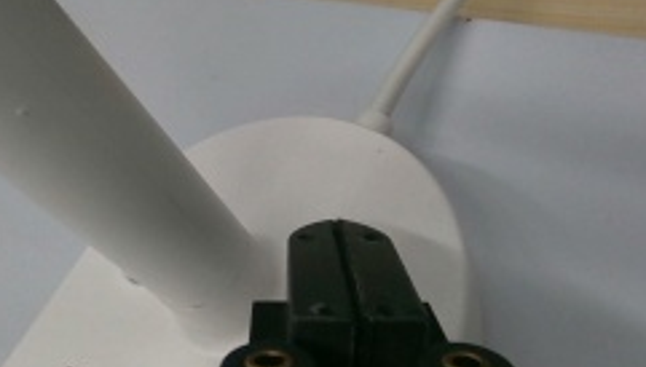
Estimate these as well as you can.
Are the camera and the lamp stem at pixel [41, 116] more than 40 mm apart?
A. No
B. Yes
B.
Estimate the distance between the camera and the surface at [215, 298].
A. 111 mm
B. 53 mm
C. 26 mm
A.
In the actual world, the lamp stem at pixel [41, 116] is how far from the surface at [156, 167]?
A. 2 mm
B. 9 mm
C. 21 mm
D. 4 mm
C.
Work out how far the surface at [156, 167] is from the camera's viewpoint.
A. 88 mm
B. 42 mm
A.
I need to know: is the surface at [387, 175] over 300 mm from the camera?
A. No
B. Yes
A.
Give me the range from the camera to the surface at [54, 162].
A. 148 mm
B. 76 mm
B.
